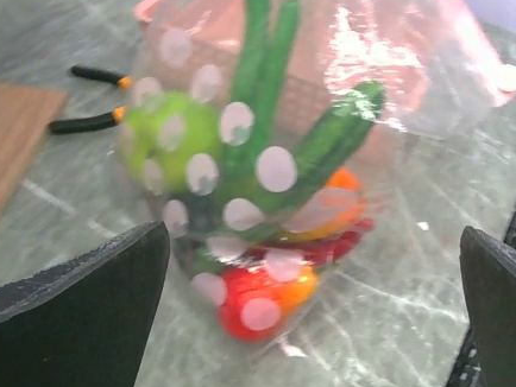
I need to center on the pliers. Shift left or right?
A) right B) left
B
